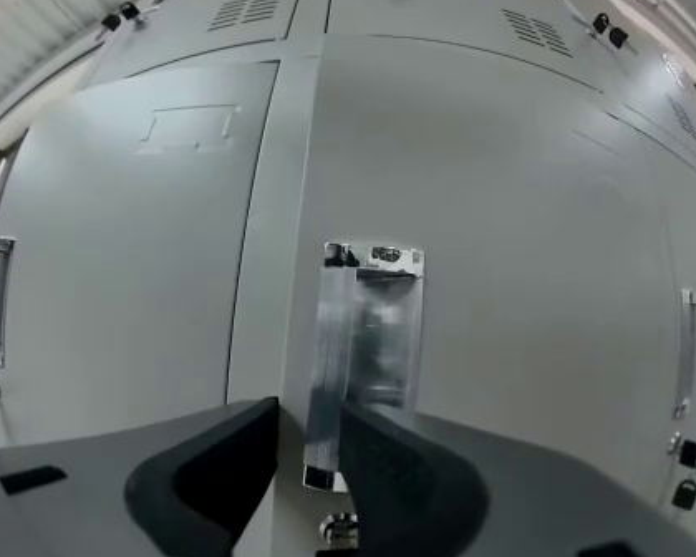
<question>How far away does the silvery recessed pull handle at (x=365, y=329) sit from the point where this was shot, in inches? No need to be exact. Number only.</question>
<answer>4</answer>
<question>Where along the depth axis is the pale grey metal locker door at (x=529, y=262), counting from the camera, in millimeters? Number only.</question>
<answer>118</answer>
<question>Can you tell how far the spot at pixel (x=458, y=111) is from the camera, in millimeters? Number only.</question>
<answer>132</answer>
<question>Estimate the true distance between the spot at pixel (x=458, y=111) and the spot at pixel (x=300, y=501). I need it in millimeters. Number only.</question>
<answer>244</answer>
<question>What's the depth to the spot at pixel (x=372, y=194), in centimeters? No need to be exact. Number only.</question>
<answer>12</answer>
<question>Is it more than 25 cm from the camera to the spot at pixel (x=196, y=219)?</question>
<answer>nope</answer>
